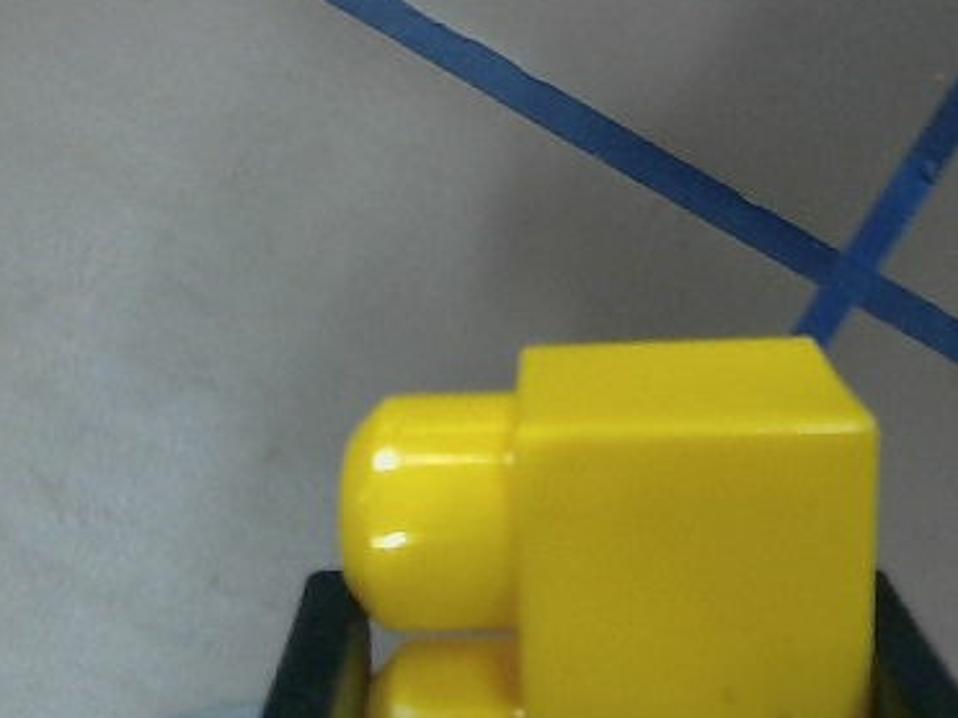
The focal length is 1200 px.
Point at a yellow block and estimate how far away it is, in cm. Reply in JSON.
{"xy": [680, 566], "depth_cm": 12.6}
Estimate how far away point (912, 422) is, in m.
0.307
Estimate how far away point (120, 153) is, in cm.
29.6
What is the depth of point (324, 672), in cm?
12.8
